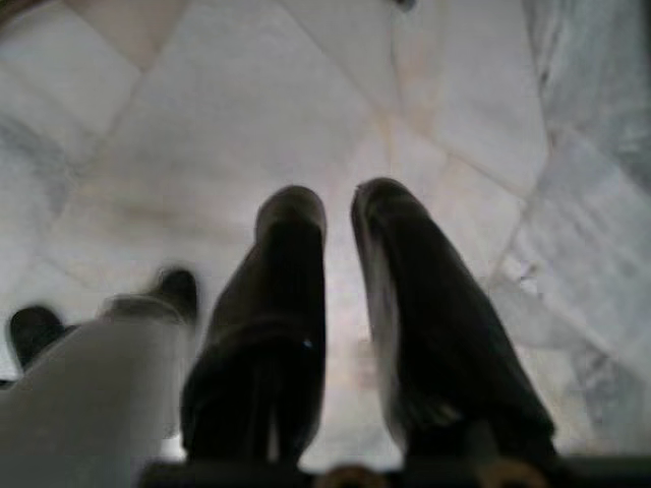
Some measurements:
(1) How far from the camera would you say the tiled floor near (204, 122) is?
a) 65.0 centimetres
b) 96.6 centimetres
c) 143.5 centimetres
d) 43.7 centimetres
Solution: a) 65.0 centimetres
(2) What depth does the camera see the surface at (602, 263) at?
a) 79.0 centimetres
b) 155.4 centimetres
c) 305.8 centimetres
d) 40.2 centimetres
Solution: a) 79.0 centimetres
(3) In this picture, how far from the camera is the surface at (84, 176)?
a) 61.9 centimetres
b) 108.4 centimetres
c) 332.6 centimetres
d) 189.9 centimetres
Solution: a) 61.9 centimetres
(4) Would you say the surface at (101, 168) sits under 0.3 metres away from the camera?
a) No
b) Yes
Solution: a) No
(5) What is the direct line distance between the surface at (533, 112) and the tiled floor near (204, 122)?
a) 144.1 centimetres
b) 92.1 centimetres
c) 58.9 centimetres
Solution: c) 58.9 centimetres
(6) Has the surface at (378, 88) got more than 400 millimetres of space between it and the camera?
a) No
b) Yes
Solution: b) Yes
